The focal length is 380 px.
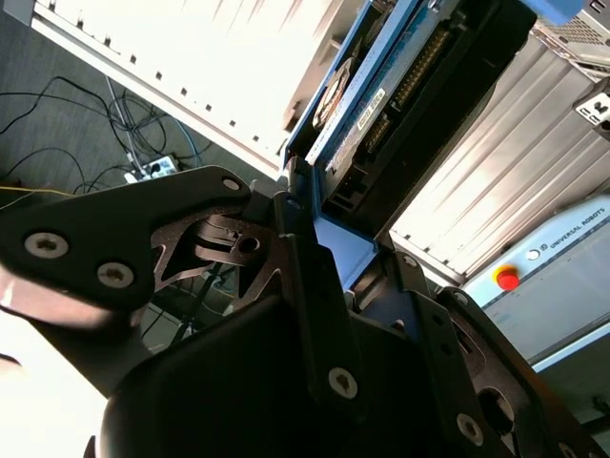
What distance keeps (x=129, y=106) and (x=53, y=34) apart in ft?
3.27

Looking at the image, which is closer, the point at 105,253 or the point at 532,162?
the point at 105,253

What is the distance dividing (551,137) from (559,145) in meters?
0.02

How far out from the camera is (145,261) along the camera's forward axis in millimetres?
74

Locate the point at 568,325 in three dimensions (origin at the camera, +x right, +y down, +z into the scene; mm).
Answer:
(434, 161, 610)

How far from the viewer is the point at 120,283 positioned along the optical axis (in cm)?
6.8

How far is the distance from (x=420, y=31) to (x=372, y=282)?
82mm

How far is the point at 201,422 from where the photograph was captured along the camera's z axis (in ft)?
0.18

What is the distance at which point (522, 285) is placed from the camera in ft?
1.88

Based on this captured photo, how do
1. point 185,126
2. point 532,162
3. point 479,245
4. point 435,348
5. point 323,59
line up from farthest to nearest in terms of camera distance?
point 185,126 → point 479,245 → point 532,162 → point 323,59 → point 435,348

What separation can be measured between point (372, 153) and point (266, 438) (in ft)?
0.31

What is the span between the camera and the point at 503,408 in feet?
0.33

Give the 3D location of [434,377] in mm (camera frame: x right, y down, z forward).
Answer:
(28, 32, 80)

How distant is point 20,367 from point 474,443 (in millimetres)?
85

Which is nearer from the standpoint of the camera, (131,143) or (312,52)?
(312,52)

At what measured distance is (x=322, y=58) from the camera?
466mm

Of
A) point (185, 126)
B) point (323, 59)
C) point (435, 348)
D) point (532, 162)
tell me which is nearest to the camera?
point (435, 348)

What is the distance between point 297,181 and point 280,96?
0.41 m

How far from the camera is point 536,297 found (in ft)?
1.91

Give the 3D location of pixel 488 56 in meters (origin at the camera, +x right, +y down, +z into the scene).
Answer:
(0.054, -0.050, 0.109)

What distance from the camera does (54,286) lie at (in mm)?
62

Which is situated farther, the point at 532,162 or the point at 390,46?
the point at 532,162

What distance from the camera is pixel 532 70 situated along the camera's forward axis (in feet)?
1.51
